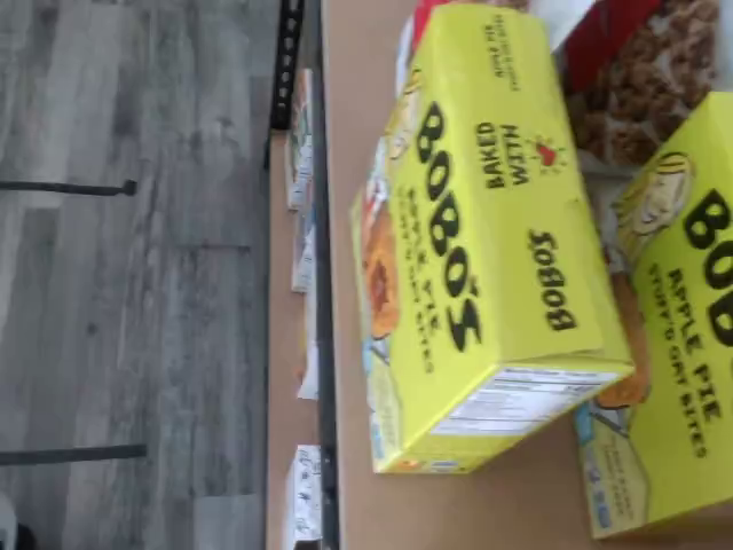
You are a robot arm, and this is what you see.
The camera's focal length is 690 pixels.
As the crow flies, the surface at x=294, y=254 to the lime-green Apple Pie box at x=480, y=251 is 903 mm.
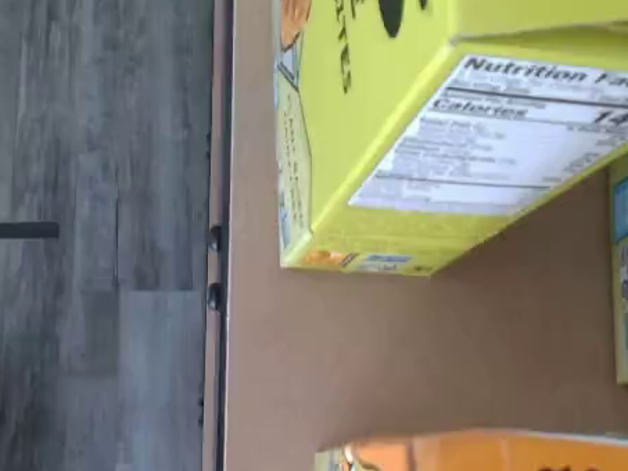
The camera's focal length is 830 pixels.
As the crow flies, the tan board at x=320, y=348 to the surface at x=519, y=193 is 96 mm.
